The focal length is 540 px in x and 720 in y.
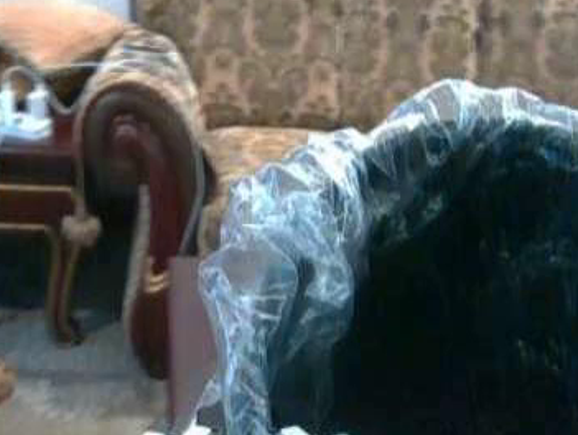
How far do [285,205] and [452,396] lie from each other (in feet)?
0.47

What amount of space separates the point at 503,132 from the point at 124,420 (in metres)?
1.34

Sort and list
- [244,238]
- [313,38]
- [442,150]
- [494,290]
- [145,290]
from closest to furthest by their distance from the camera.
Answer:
[244,238]
[442,150]
[494,290]
[145,290]
[313,38]

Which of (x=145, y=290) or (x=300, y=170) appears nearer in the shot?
(x=300, y=170)

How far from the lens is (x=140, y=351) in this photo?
152.1 centimetres

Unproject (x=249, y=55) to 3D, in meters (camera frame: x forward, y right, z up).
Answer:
(1.945, -0.151, 0.439)

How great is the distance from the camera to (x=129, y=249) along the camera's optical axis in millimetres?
1506

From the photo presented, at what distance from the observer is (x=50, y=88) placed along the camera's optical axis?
1.50 m

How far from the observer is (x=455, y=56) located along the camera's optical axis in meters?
2.14

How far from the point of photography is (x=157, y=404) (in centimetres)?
145.4

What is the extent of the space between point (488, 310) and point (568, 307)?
1.30 inches

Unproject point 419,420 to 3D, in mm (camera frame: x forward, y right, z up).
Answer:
(290, 66, -80)

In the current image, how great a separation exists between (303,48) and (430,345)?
178.8 cm

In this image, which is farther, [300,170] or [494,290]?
[494,290]

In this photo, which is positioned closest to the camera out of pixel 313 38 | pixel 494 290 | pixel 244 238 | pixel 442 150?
pixel 244 238

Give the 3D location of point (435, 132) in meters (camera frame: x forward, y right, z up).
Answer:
(0.238, 0.060, 0.027)

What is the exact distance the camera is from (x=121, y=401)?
1.46 m

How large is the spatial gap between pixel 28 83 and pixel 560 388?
5.006 feet

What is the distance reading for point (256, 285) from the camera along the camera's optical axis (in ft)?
0.60

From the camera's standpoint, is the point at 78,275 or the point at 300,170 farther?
the point at 78,275

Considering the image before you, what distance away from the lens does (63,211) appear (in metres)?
1.46

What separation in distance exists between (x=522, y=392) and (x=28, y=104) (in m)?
1.47

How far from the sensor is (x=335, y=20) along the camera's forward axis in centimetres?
202.6
